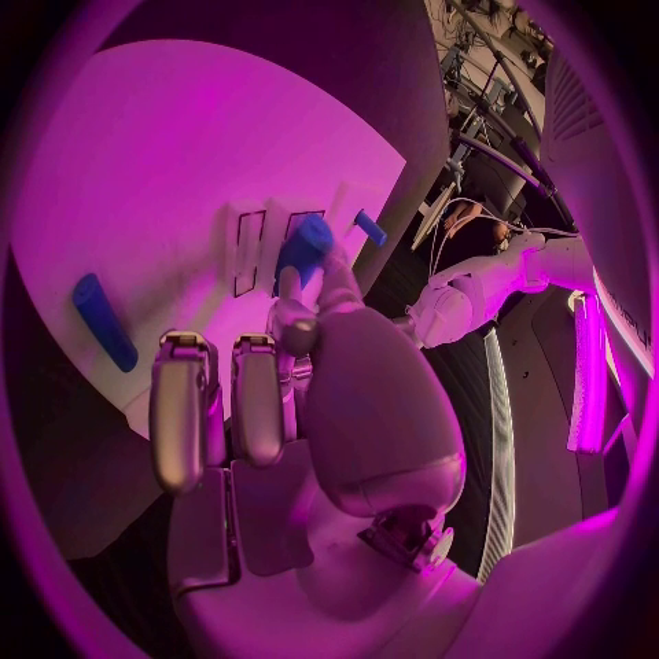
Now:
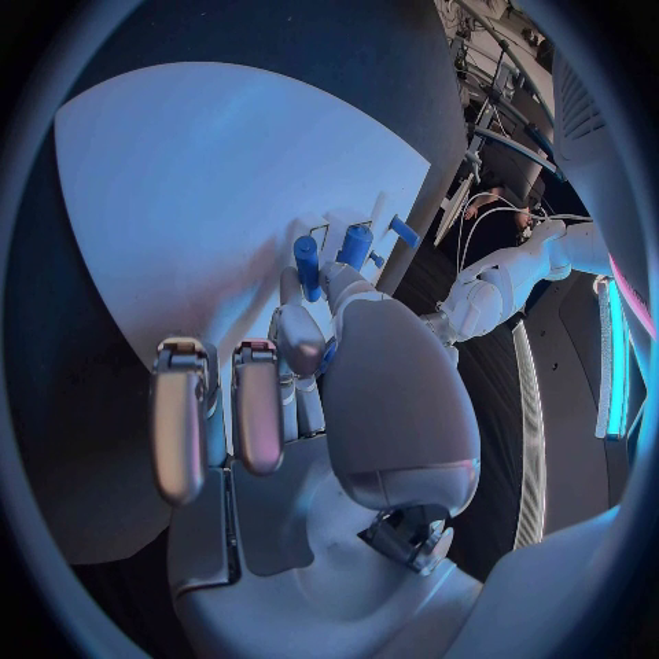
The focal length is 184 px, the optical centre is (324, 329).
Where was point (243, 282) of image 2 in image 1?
[168, 274]
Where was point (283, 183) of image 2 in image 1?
[208, 163]
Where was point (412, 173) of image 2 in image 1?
[383, 167]
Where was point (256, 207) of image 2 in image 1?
[175, 192]
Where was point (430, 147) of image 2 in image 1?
[406, 142]
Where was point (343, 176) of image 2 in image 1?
[291, 158]
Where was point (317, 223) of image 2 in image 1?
[253, 209]
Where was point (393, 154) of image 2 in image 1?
[358, 141]
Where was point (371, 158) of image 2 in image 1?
[328, 141]
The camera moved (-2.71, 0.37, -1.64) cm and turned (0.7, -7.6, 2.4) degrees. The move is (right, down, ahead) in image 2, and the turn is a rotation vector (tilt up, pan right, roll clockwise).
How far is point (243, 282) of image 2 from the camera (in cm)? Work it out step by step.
Match in image 1: (168, 274)
Lens distortion: too large to triangulate
Depth by eye ≈ 10.9 cm
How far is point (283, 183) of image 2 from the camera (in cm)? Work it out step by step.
Match in image 1: (208, 163)
Lens distortion: too large to triangulate
Depth by eye ≈ 8.9 cm
